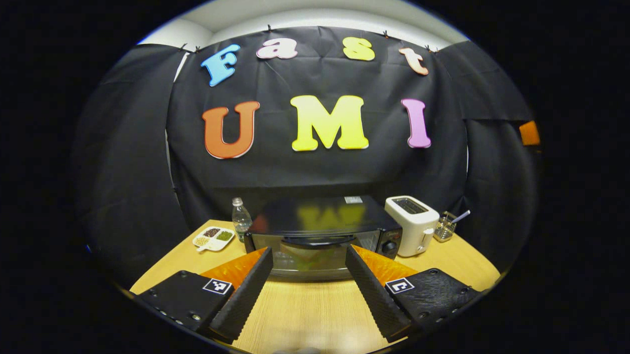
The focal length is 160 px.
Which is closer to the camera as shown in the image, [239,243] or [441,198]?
[239,243]

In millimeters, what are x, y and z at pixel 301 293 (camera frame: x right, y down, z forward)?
(-31, 317, 283)

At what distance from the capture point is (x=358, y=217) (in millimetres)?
317

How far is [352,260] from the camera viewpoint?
118 millimetres

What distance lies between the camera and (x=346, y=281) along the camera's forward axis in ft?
1.041

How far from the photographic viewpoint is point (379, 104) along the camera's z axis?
0.661 metres

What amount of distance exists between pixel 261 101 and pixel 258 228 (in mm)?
637

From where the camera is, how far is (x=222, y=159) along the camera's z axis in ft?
2.119

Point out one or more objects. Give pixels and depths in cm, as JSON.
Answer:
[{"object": "oven", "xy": [320, 237], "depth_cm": 26.1}]

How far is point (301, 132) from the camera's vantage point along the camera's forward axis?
25.87 inches

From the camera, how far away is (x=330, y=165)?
66.8cm

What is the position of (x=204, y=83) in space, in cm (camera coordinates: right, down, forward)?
(-61.0, -59.8, 57.2)

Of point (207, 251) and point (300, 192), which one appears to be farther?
point (300, 192)

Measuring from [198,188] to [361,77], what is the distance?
1.064 meters

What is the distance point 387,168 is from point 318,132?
0.355 metres

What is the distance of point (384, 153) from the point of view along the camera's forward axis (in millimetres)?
660

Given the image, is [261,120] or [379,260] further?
[261,120]

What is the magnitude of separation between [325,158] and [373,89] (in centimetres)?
48.5
